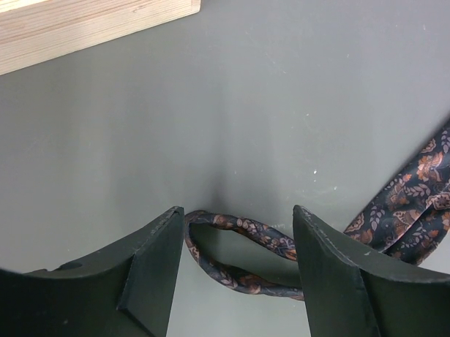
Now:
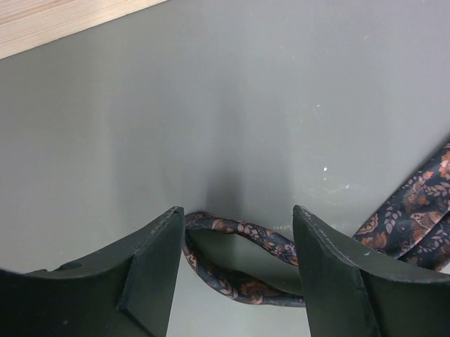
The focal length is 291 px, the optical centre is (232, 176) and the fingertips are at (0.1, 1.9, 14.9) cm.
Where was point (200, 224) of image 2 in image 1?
[203, 219]
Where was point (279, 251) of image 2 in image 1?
[275, 244]
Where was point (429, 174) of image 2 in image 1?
[408, 176]
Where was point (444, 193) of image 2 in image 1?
[422, 193]
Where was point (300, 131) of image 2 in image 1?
[290, 137]
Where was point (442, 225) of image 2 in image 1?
[421, 222]
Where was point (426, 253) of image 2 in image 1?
[408, 248]
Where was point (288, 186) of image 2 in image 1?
[281, 187]
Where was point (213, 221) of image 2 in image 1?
[214, 216]
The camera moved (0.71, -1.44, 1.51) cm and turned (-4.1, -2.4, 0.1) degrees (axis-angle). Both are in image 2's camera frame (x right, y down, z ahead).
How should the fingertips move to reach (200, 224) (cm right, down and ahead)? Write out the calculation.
Match in image 1: (203, 219)
Lens distortion: small
Corrected for the turn = (203, 219) rotated by (4.1, 2.4, -0.1) degrees = (216, 198)
Disparity in y = 198 - 224 = -26 px
Pixels from centre = 198 - 176 = 22 px
Depth = (focal length * move down - pixels from centre * move ahead) / disparity = (291 * (-1.44) - 22 * 1.51) / (-26) = (-419.04 - 33.22) / (-26) = -452.26 / (-26) = 17.4 cm
Right of the camera = (x - centre x) * depth / focal length = (200 - 232) * 17.4 / 291 = -1.9 cm
Down from the camera = (y - centre y) * depth / focal length = (224 - 176) * 17.4 / 291 = 2.9 cm
Offset = (right, down, depth) - fingertips = (-1.9, 2.9, 17.4) - (0.1, 1.9, 14.9) = (-2.0, 1.0, 2.5) cm
Is that point where the fingertips would close? no
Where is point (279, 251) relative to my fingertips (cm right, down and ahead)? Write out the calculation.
Match in image 1: (275, 244)
Lens distortion: small
Corrected for the turn = (275, 244) rotated by (4.1, 2.4, -0.1) degrees = (287, 223)
Disparity in y = 223 - 251 = -28 px
Pixels from centre = 223 - 176 = 47 px
Depth = (focal length * move down - pixels from centre * move ahead) / disparity = (291 * (-1.44) - 47 * 1.51) / (-28) = (-419.04 - 70.97) / (-28) = -490.01 / (-28) = 17.5 cm
Right of the camera = (x - centre x) * depth / focal length = (279 - 232) * 17.5 / 291 = 2.8 cm
Down from the camera = (y - centre y) * depth / focal length = (251 - 176) * 17.5 / 291 = 4.5 cm
Offset = (right, down, depth) - fingertips = (2.8, 4.5, 17.5) - (0.1, 1.9, 14.9) = (2.7, 2.6, 2.6) cm
Is that point where the fingertips would close? no
